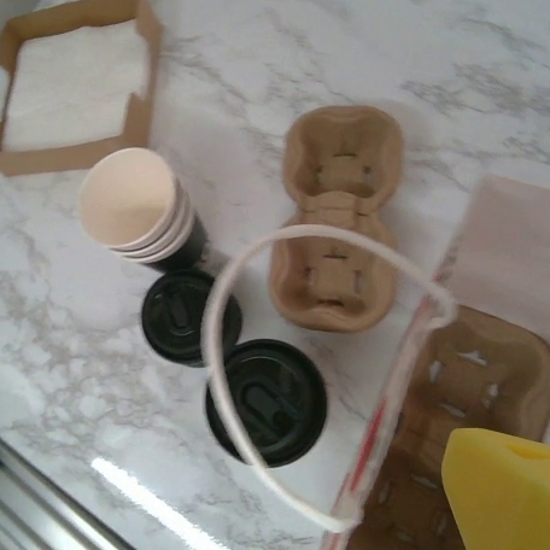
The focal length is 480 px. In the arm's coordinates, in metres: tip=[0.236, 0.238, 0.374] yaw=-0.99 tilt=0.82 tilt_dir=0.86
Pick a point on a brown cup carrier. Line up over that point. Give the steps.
Brown cup carrier: at (328, 286)
Going straight down, the gripper lands at: (316, 443)
Offset right in the image ≈ 0.012 m
Offset up in the image ≈ 0.138 m
Image right, in the arm's axes = (cos(yaw), sin(yaw)) = (cos(-0.99), sin(-0.99)) = (0.549, -0.836)
Image up, in the arm's axes = (-sin(yaw), cos(yaw)) = (0.836, 0.549)
Move = offset right * image right + offset up * image up = 0.012 * (0.549, -0.836) + 0.138 * (0.836, 0.549) = (0.122, 0.066) m
Target = tip + move = (0.236, 0.238) + (0.122, 0.066) = (0.358, 0.304) m
Distance to move = sqrt(0.122^2 + 0.066^2) = 0.139 m
Lined up already (within 0.02 m)? 0.139 >= 0.02, so no
